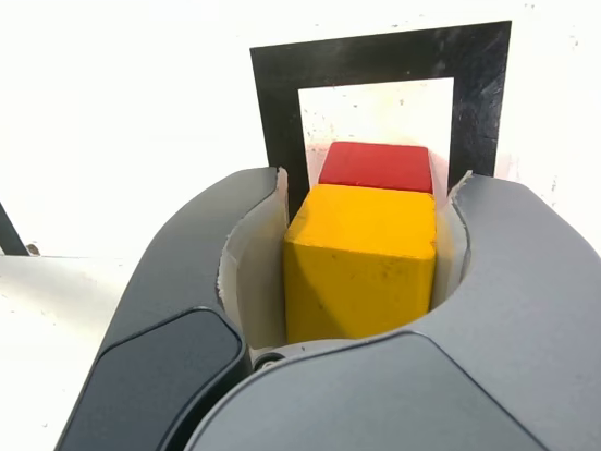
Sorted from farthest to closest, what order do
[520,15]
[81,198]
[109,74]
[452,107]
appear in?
[81,198]
[109,74]
[452,107]
[520,15]

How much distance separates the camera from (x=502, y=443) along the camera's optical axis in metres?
0.051

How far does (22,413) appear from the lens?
1.256 feet

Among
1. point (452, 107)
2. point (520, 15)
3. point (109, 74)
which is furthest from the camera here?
point (109, 74)

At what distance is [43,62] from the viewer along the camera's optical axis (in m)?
0.191

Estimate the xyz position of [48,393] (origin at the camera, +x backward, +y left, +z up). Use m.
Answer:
(-0.353, 0.214, -0.143)

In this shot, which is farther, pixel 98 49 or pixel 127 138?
pixel 127 138

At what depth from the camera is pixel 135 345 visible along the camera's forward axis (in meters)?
0.070

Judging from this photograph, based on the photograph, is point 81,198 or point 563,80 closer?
point 563,80

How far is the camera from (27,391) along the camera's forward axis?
36.0 centimetres

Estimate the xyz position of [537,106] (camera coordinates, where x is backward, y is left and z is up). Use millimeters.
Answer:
(-161, -89, 45)

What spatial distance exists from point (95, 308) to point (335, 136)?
20.3 cm

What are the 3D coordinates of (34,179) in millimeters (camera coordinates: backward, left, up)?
(-229, 148, 26)

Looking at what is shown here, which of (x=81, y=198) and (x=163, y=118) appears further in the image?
(x=81, y=198)

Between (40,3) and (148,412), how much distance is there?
0.191m

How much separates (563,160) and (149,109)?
17.8cm

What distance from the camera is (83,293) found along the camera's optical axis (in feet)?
0.897

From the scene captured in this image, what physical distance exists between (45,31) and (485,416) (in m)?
0.218

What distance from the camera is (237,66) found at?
17.4 centimetres

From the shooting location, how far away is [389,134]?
17.8 centimetres

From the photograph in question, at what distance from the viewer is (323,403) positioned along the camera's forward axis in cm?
5.6

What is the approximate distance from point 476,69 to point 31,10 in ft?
0.618

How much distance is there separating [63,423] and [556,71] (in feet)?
1.459
